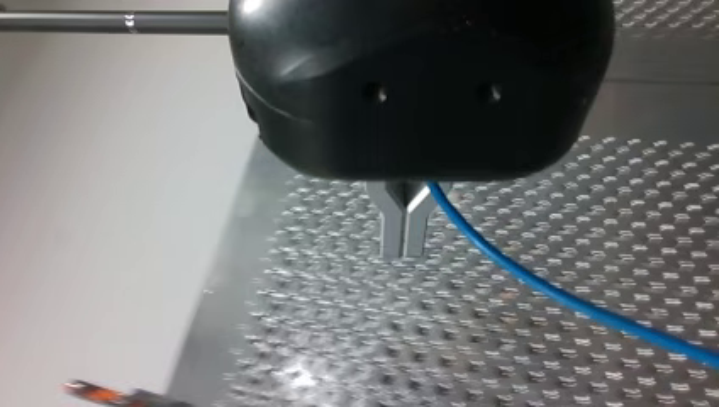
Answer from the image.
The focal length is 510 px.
Query: Checking: how far is pixel (65, 280) from my camera right now? Measure in inches. Use a full sentence.
Result: Along the camera's viewing axis, pixel (65, 280) is 19.2 inches out.
Query: Report the depth value at pixel (55, 268). Measure in inches. Use a full sentence.
Result: The camera sees pixel (55, 268) at a depth of 19.6 inches.
Query: Determine the distance from pixel (55, 268) to pixel (73, 267). Measure in inches. Use a full sentence.
Result: Measured in 3D, the distance from pixel (55, 268) to pixel (73, 267) is 0.8 inches.
